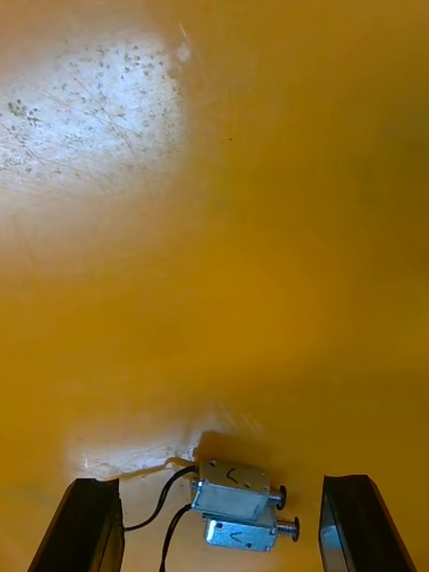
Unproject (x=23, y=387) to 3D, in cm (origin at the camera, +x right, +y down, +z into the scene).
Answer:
(-5.6, 3.0, 13.2)

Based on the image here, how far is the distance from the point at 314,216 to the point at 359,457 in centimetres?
7.5

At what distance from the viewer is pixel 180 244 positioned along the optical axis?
118 millimetres

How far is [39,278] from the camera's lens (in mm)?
122

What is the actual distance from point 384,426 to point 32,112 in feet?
0.420

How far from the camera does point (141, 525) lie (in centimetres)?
14.6

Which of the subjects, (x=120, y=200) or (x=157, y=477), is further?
(x=157, y=477)

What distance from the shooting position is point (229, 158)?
0.111m

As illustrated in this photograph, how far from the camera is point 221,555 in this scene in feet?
0.487

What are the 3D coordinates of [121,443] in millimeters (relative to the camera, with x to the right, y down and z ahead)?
(-28, 47, 137)

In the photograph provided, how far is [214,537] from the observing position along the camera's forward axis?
0.435 ft

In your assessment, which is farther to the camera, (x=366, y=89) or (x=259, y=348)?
(x=259, y=348)

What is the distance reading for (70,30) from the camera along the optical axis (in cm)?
10.4

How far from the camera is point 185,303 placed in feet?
0.402

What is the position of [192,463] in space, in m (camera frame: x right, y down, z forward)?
(-0.007, 0.054, 0.138)

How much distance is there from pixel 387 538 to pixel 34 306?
0.101m

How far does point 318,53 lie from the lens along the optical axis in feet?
0.339

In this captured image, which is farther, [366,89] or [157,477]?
[157,477]

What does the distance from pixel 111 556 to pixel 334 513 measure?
0.046 metres

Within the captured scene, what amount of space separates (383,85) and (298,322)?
6.3 centimetres

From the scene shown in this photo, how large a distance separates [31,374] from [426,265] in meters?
0.114
